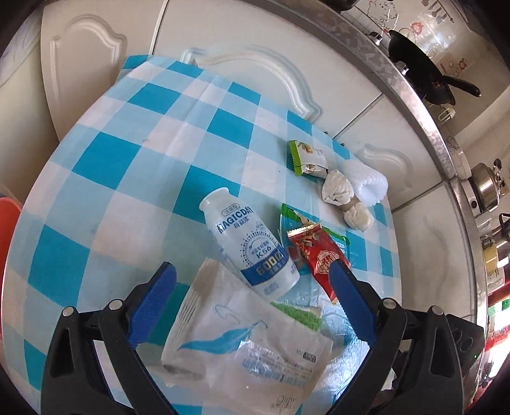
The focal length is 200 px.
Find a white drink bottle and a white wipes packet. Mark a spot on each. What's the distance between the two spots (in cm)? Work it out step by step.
White drink bottle: pixel (248, 245), depth ≈ 13.6 cm
White wipes packet: pixel (242, 335), depth ≈ 11.0 cm
Gap across the image ≈ 5.8 cm
Depth gap = 13.6 - 11.0 = 2.6 cm
Distance = √(gap across the image² + depth gap²) = √(5.8² + 2.6²) = 6.4 cm
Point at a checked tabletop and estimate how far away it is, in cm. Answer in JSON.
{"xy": [105, 166], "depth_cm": 14.3}
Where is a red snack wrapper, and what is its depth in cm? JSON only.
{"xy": [315, 255], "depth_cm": 17.4}
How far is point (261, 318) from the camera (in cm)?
12.3
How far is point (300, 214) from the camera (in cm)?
21.7
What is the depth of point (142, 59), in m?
0.228
